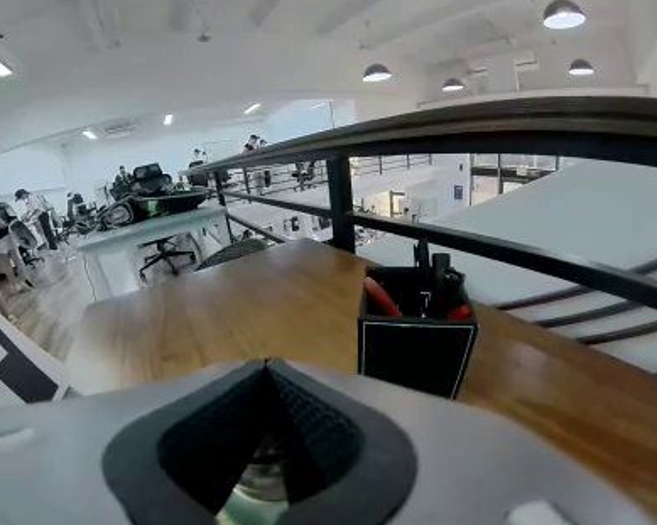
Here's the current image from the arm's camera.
Prompt: At what distance from the camera does the spot at pixel (38, 129) appear?
[1] 2.11 m [2] 1.09 m
Response: 1

Prompt: From where the camera sits, does the spot at pixel (120, 63) lie nearer than the spot at pixel (331, 14)?
[1] Yes [2] No
Response: 1

Prompt: I want to know how far the spot at pixel (178, 61) is from the camera.
[1] 5.96 m [2] 4.23 m [3] 2.13 m [4] 3.00 m
Response: 4

